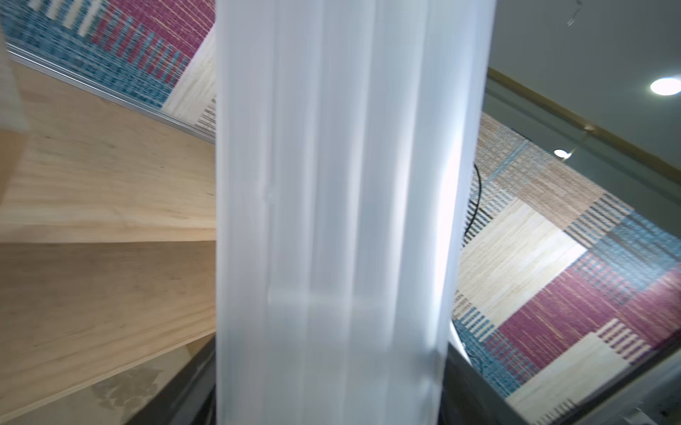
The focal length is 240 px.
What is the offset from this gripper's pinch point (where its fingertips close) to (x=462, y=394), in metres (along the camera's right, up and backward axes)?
(0.037, 0.001, 0.029)

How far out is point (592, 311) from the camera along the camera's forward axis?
0.608 m

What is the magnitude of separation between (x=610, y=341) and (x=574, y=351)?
0.078m

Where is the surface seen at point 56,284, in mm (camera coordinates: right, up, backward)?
(-343, -92, -299)

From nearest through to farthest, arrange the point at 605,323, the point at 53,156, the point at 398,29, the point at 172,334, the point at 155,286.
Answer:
the point at 398,29
the point at 53,156
the point at 172,334
the point at 155,286
the point at 605,323

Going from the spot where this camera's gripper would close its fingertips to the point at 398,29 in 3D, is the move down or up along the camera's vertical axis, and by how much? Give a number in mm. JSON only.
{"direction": "up", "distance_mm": 91}

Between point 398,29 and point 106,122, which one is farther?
point 106,122

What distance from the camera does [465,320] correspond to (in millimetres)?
715

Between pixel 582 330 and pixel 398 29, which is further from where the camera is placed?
pixel 582 330

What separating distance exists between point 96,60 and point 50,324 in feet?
1.098

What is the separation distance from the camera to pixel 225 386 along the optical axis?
0.069 metres

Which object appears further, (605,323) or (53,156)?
(605,323)

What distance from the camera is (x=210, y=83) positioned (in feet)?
1.556

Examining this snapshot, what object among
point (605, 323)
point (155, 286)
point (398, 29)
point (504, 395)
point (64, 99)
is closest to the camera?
point (398, 29)

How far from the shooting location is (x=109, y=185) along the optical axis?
0.177 meters

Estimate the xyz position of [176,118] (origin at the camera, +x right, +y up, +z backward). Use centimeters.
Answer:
(-30.4, 16.5, -47.4)

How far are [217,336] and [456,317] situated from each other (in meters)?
0.829

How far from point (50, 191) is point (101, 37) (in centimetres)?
32.6

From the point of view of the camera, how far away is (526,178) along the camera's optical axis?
2.218 feet

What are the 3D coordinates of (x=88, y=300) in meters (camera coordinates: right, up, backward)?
(-0.314, -0.115, -0.310)

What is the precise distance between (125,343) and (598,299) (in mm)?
996

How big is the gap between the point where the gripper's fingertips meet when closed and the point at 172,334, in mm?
365

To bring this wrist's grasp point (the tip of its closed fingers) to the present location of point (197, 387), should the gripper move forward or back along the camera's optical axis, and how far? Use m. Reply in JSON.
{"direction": "back", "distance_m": 0.027}

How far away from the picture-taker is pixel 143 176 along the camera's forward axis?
8.30 inches

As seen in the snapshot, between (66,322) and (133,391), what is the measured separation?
10.27 inches

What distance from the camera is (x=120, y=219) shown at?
162mm

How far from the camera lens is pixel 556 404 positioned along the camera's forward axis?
624 mm
